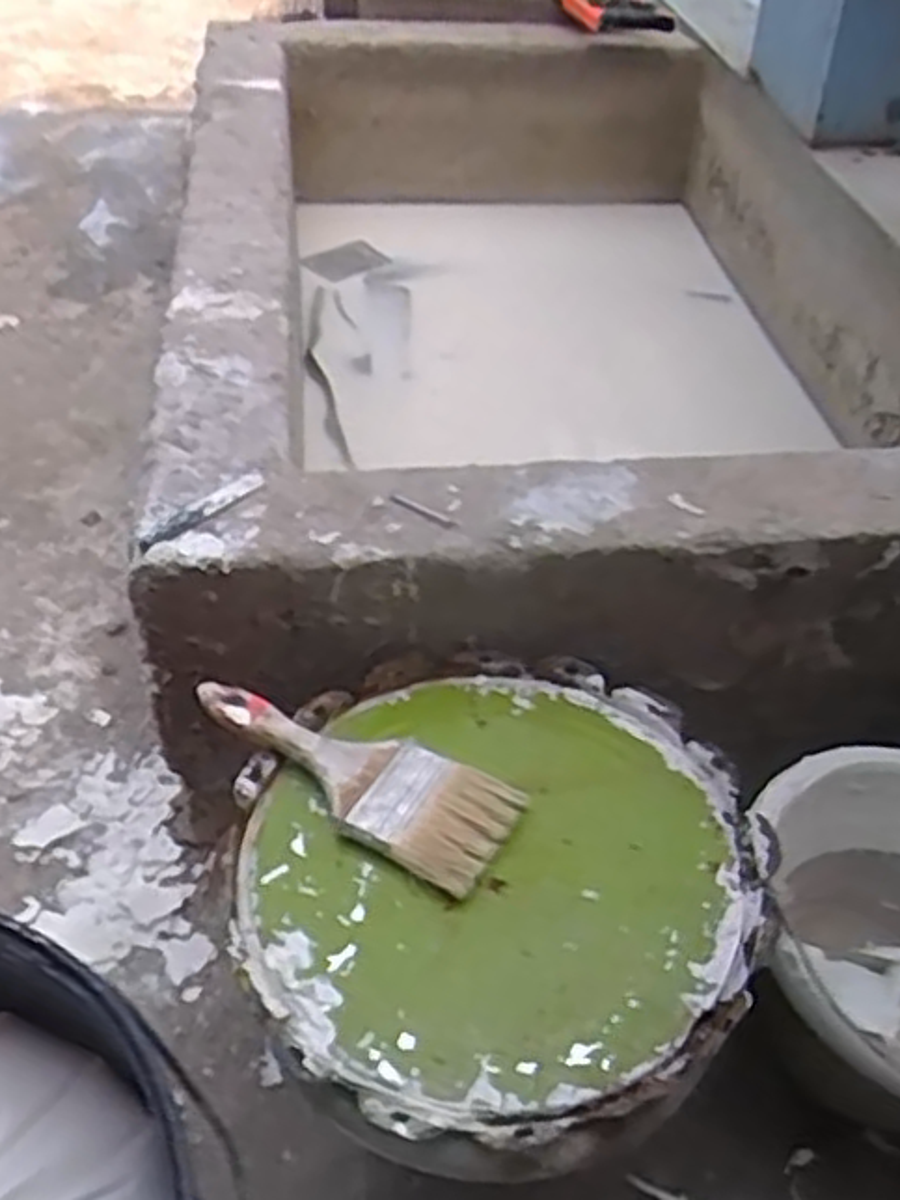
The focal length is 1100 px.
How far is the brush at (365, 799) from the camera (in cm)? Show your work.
Opposite edges: (204, 681), (498, 853)
True span across the line of sight ≈ 20.3 cm
Span in pixels = √((498 − 204)² + (853 − 681)²) = 341 px
Distance = focal length × true span ÷ span in pixels = 1100 × 20.3 ÷ 341 = 65.5 cm
